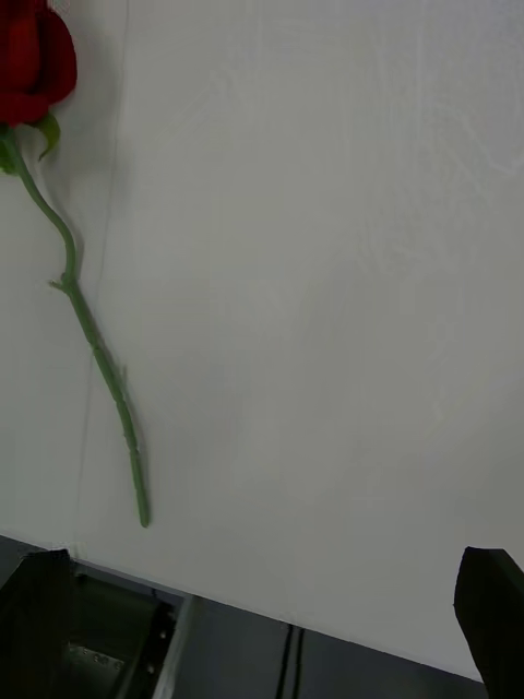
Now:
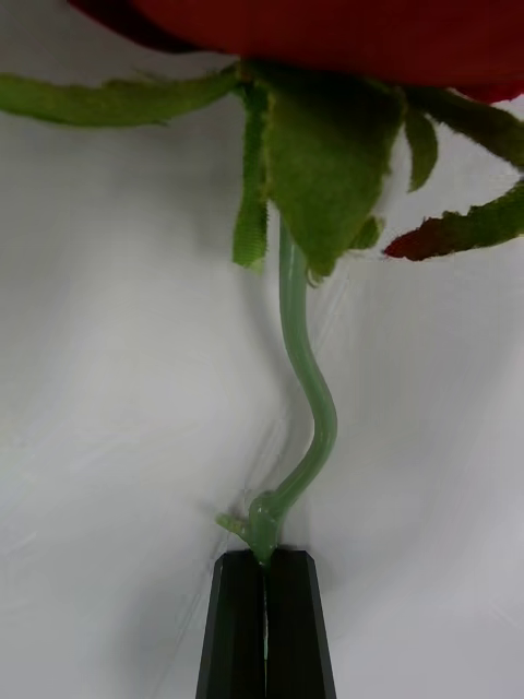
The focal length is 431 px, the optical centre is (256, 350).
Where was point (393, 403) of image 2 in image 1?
[157, 155]
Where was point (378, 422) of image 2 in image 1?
[153, 165]
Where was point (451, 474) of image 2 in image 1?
[193, 189]
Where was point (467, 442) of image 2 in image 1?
[195, 171]
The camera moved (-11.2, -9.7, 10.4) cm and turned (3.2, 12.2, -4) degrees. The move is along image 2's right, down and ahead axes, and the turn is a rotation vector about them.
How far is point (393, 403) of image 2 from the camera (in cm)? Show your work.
Same point in image 1: (157, 155)
Lens distortion: small
Without the rotation = (157, 155) rotated by (-3.2, -12.2, 4) degrees = (72, 161)
Parallax in x = 72 − 393 = -321 px
Pixels from centre = 72 − 256 = -184 px
Depth = (focal length × move right − pixels from centre × move ahead) ÷ parallax = (431 × (-11.2) − (-184) × 10.4) ÷ (-321) = (-4827.2 − (-1913.6)) ÷ (-321) = -2913.6 ÷ (-321) = 9.1 cm
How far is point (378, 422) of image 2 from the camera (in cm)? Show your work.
Same point in image 1: (153, 165)
Lens distortion: small
Without the rotation = (153, 165) rotated by (-3.2, -12.2, 4) degrees = (67, 170)
Parallax in x = 67 − 378 = -311 px
Pixels from centre = 67 − 256 = -189 px
Depth = (focal length × move right − pixels from centre × move ahead) ÷ parallax = (431 × (-11.2) − (-189) × 10.4) ÷ (-311) = (-4827.2 − (-1965.6)) ÷ (-311) = -2861.6 ÷ (-311) = 9.2 cm
